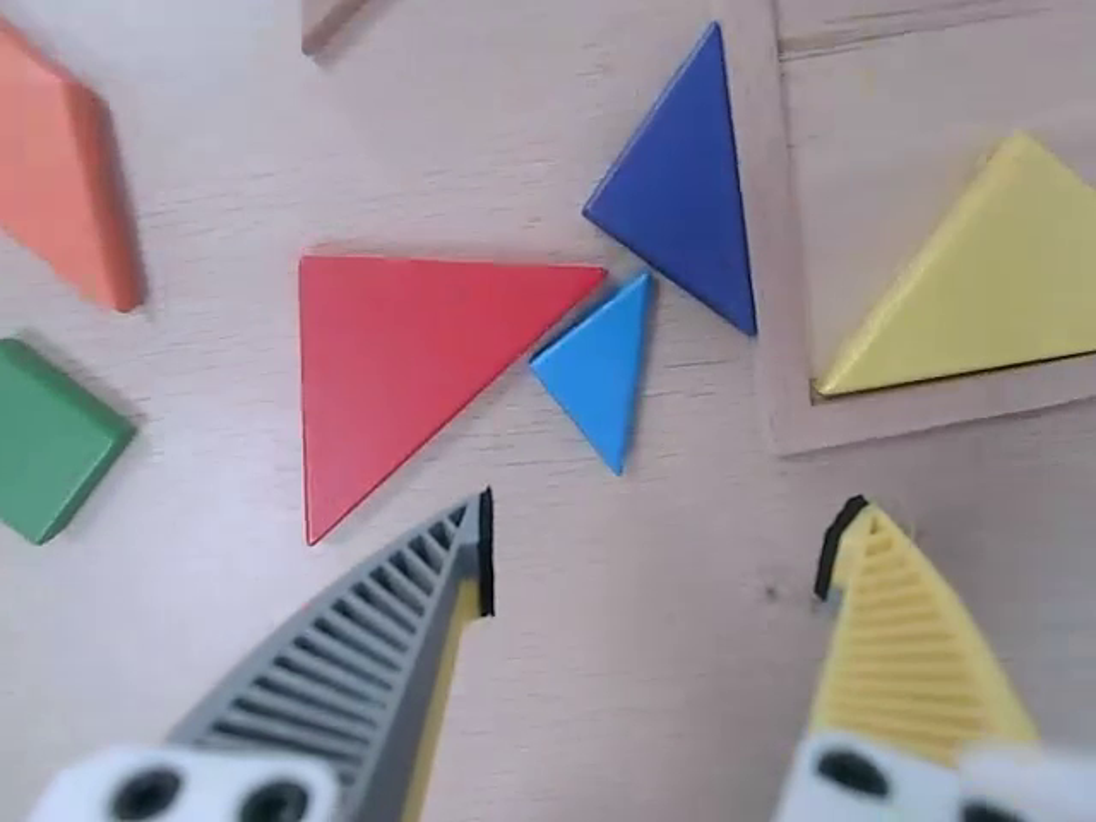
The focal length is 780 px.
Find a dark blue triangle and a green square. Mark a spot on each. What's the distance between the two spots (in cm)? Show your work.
Dark blue triangle: pixel (668, 197), depth ~ 17.4 cm
Green square: pixel (62, 437), depth ~ 18.1 cm
Difference across the image ~ 14.9 cm
Depth difference = 18.1 - 17.4 = 0.7 cm
Total distance = sqrt(difference across the image**2 + depth difference**2) = sqrt(14.9**2 + 0.7**2) = 14.9 cm
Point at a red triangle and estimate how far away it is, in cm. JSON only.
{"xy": [405, 338], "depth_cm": 17.8}
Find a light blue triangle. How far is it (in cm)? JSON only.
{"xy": [588, 369], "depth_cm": 18.0}
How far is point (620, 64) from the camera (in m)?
0.169
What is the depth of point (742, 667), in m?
0.203
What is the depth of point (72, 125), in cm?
16.6
